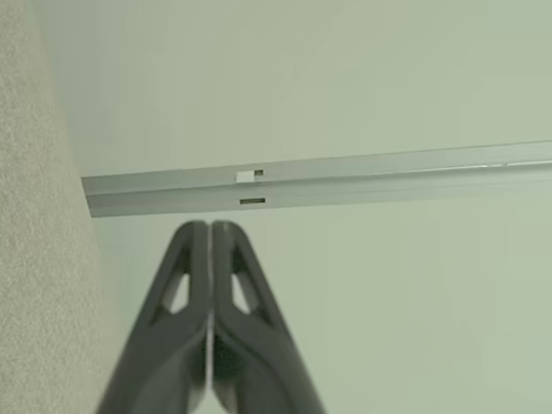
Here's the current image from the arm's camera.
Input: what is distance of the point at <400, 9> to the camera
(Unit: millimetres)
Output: 669 millimetres
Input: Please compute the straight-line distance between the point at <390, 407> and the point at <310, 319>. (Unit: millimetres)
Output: 226 millimetres
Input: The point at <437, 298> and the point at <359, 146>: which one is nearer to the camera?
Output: The point at <359, 146>
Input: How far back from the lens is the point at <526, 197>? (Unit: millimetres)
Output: 786 millimetres
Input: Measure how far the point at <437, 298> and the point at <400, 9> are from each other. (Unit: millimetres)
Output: 413 millimetres
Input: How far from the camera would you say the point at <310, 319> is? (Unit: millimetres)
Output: 887 millimetres
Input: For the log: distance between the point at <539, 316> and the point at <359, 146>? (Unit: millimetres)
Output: 380 millimetres
